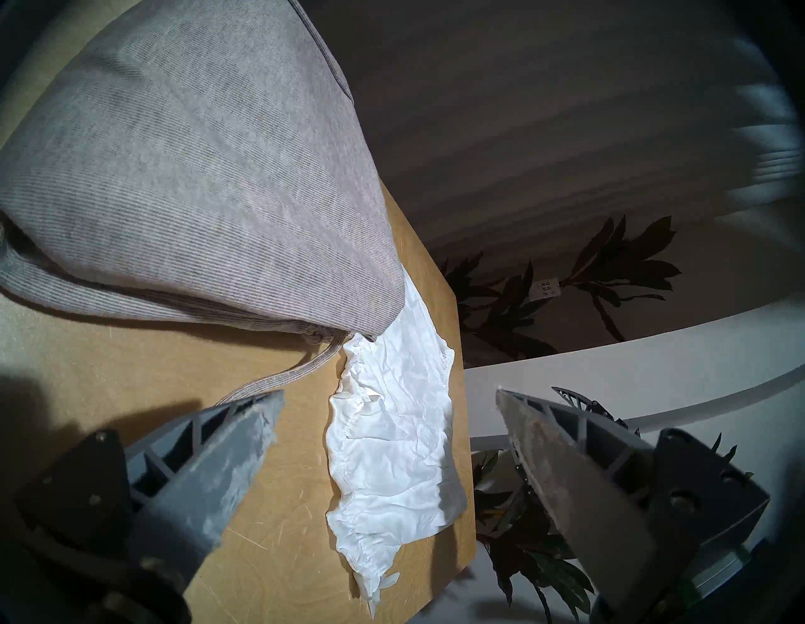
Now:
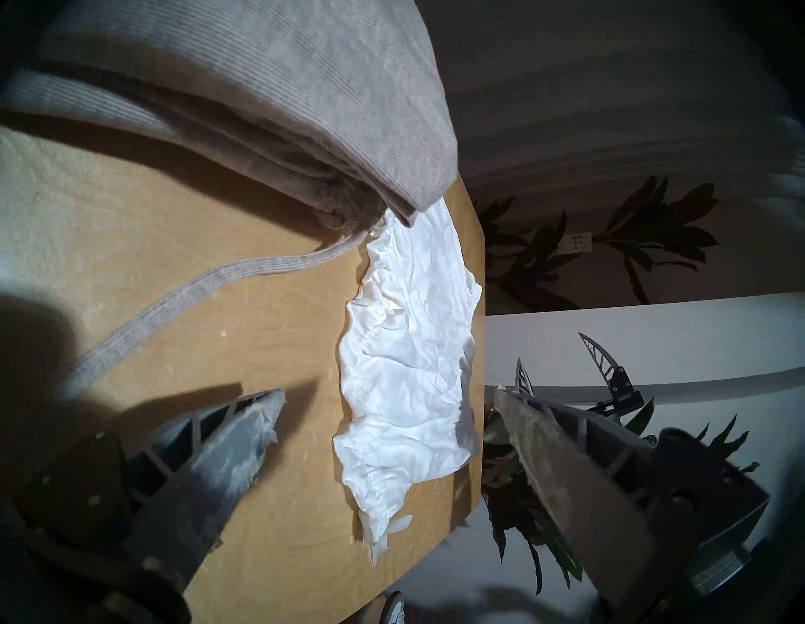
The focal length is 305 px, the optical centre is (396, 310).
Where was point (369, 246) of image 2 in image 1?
[345, 346]
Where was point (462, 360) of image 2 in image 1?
[442, 422]
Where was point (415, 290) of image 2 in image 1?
[389, 370]
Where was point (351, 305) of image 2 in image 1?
[333, 399]
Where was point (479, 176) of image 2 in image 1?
[448, 236]
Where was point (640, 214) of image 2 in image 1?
[602, 255]
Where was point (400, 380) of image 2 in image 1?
[381, 454]
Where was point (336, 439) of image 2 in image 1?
[329, 515]
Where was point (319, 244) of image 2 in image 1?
[303, 355]
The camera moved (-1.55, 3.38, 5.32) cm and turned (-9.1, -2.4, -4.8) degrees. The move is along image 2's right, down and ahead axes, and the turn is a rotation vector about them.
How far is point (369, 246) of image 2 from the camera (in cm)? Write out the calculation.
In image 1: (345, 346)
Lens distortion: small
Corrected for the turn = (345, 346) rotated by (9.1, 2.4, 4.8) degrees = (358, 294)
Shift in y = 294 - 246 = 48 px
Pixels from centre = 294 - 310 = -16 px
Depth = (focal length * move down - pixels from centre * move ahead) / shift = (305 * 3.38 - (-16) * 5.32) / 48 = (1030.9 - (-85.12)) / 48 = 1116.02 / 48 = 23.3 cm
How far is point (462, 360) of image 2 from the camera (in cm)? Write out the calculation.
In image 1: (442, 422)
Lens distortion: small
Corrected for the turn = (442, 422) rotated by (9.1, 2.4, 4.8) degrees = (446, 374)
Shift in x = 446 - 462 = -16 px
Pixels from centre = 446 - 396 = 50 px
Depth = (focal length * move right - pixels from centre * move ahead) / shift = (305 * (-1.55) - 50 * 5.32) / (-16) = (-472.75 - 266) / (-16) = -738.75 / (-16) = 46.2 cm
